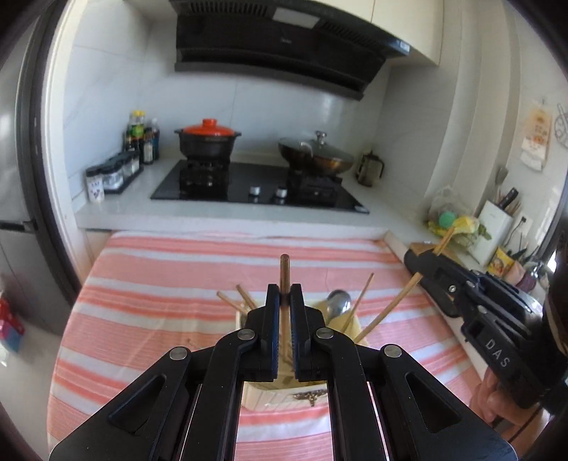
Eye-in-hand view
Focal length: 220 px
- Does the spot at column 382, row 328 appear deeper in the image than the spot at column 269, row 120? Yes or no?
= no
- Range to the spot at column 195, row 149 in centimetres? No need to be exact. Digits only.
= 67
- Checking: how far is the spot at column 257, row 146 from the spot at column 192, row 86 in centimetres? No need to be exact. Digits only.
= 46
